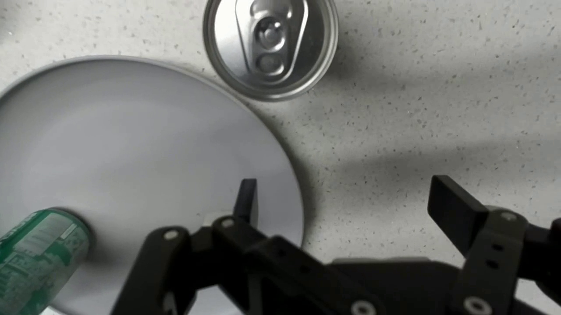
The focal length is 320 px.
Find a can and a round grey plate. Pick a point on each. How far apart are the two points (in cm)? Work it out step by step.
Can: pixel (271, 37), depth ≈ 12.7 cm
Round grey plate: pixel (133, 145), depth ≈ 25.0 cm
Gap across the image ≈ 12.0 cm
Depth gap = 25.0 - 12.7 = 12.3 cm
Straight-line distance = √(gap across the image² + depth gap²) = √(12.0² + 12.3²) = 17.2 cm
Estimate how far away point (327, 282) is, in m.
0.077
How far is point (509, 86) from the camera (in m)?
0.241
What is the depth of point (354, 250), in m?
0.299
